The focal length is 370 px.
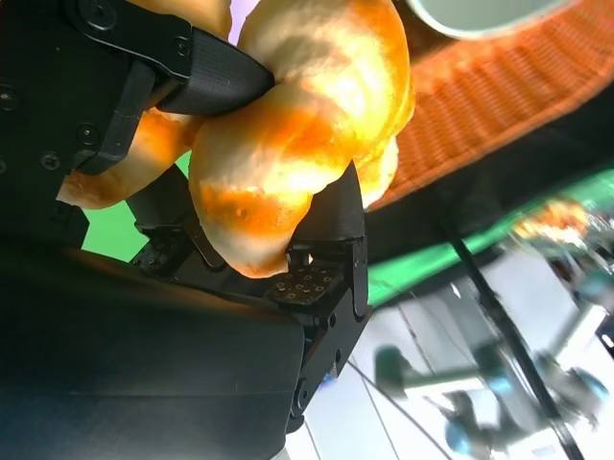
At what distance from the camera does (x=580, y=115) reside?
0.85m

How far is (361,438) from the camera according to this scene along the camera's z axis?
5.616ft

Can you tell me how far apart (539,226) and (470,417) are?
98.1 centimetres

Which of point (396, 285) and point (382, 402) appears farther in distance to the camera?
point (382, 402)

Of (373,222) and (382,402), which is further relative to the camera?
(382,402)

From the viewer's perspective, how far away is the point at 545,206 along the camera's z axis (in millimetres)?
869

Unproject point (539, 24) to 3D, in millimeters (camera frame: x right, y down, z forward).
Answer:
(231, -208, 374)

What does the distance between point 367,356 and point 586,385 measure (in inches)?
34.08

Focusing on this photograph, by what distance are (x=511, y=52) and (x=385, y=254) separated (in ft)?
1.68

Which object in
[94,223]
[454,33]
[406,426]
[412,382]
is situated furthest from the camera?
[406,426]

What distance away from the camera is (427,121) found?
385 millimetres

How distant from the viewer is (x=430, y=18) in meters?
0.21

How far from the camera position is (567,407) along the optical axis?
1.39 metres

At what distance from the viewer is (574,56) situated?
1.219 ft

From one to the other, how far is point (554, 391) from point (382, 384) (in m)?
0.67

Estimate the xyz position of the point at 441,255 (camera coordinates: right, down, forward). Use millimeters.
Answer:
(319, 65, 917)

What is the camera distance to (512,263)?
176.5cm

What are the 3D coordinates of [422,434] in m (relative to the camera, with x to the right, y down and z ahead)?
(0.507, 0.945, 1.696)

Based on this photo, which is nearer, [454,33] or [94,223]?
[454,33]

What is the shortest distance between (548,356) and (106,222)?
1618mm

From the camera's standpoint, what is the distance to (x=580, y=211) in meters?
0.84

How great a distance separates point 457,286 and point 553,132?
810 millimetres

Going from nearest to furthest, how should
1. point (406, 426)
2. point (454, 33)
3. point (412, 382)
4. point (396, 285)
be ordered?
1. point (454, 33)
2. point (396, 285)
3. point (412, 382)
4. point (406, 426)
